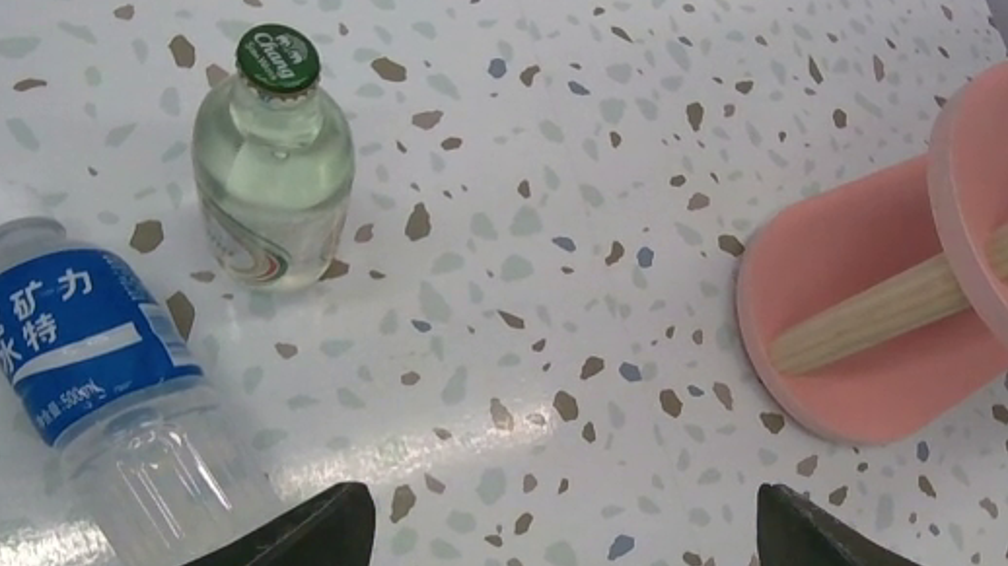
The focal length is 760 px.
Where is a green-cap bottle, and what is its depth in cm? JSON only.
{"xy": [269, 174], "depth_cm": 29.5}
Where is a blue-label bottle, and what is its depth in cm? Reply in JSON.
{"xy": [96, 358], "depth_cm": 30.7}
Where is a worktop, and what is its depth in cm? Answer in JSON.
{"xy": [551, 195], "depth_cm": 48.7}
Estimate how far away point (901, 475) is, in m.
0.54
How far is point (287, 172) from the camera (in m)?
0.30
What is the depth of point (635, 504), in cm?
45.5
